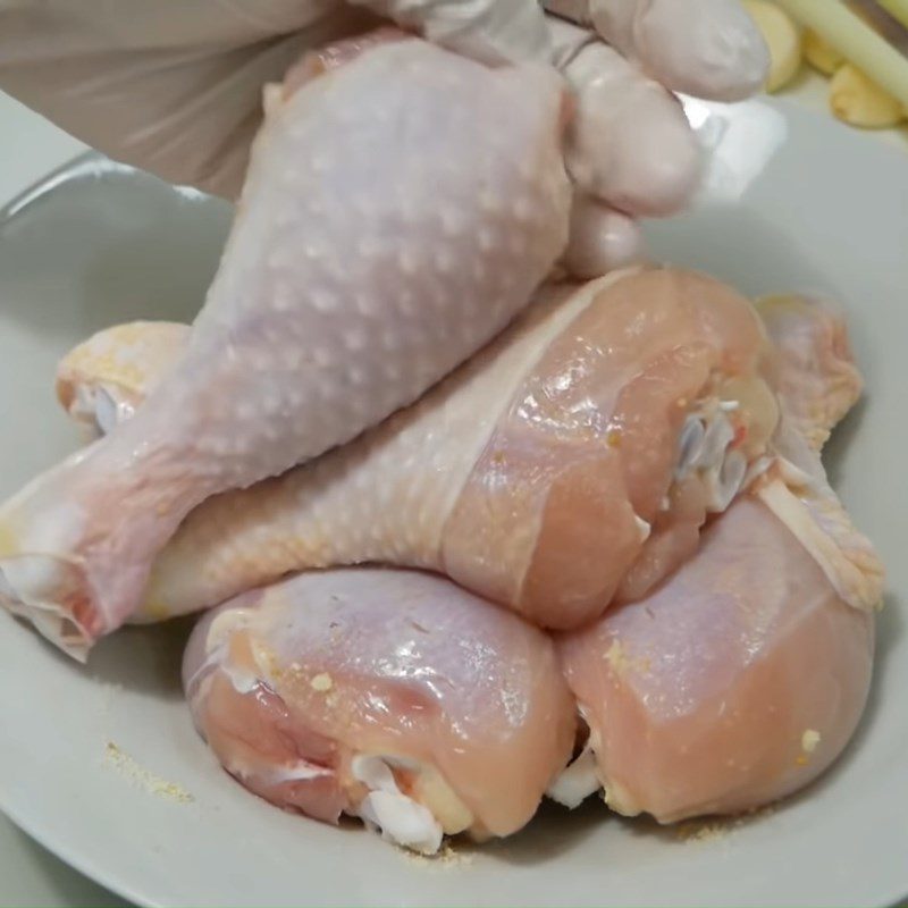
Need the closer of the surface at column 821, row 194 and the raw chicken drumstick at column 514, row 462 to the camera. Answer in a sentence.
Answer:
Between the surface at column 821, row 194 and the raw chicken drumstick at column 514, row 462, the lens is nearest to the raw chicken drumstick at column 514, row 462.
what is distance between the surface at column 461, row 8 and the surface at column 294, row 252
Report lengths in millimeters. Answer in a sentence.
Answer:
Measured in 3D, the distance from the surface at column 461, row 8 to the surface at column 294, row 252 is 52 mm.
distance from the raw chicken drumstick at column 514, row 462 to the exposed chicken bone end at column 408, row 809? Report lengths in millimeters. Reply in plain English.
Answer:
Straight-line distance, the raw chicken drumstick at column 514, row 462 to the exposed chicken bone end at column 408, row 809: 65 mm.
